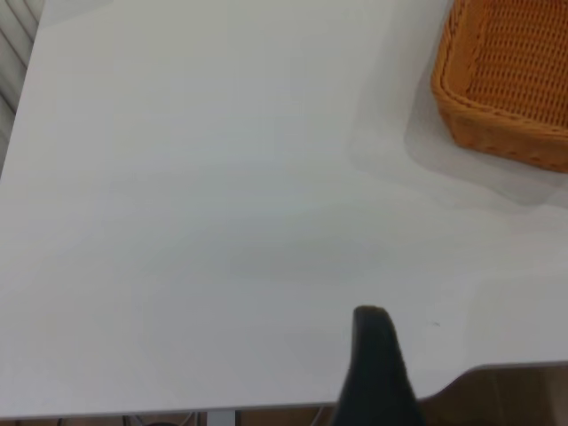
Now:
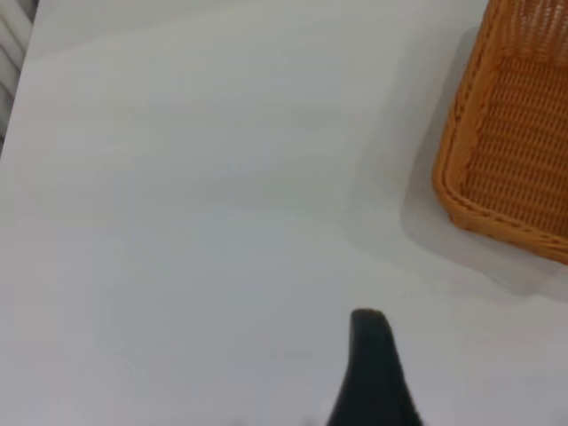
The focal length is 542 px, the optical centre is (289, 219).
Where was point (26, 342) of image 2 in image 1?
[43, 270]
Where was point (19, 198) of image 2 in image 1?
[34, 144]
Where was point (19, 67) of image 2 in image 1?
[33, 37]
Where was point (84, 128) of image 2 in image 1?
[95, 81]
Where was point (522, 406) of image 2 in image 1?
[538, 306]
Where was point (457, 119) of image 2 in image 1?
[452, 33]
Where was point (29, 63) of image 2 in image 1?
[41, 30]
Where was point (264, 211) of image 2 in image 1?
[270, 144]
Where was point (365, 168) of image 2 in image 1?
[366, 101]
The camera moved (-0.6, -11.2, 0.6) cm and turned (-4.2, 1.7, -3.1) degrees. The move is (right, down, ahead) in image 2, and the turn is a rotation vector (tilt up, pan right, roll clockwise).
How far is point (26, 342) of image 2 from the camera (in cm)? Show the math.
Match in image 1: (43, 270)
Lens distortion: small
With the camera's turn undone = (43, 270) rotated by (4.2, -1.7, 3.1) degrees = (23, 217)
Parallax in y = 217 - 342 = -125 px
Pixels from centre = 217 - 219 = -2 px
Depth = (focal length * move down - pixels from centre * move ahead) / parallax = (542 * (-11.2) - (-2) * 0.6) / (-125) = (-6070.4 - (-1.2)) / (-125) = -6069.2 / (-125) = 48.6 cm
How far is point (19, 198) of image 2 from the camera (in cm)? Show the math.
Match in image 1: (34, 144)
Lens distortion: small
With the camera's turn undone = (34, 144) rotated by (4.2, -1.7, 3.1) degrees = (16, 87)
Parallax in y = 87 - 198 = -111 px
Pixels from centre = 87 - 219 = -132 px
Depth = (focal length * move down - pixels from centre * move ahead) / parallax = (542 * (-11.2) - (-132) * 0.6) / (-111) = (-6070.4 - (-79.2)) / (-111) = -5991.2 / (-111) = 54.0 cm
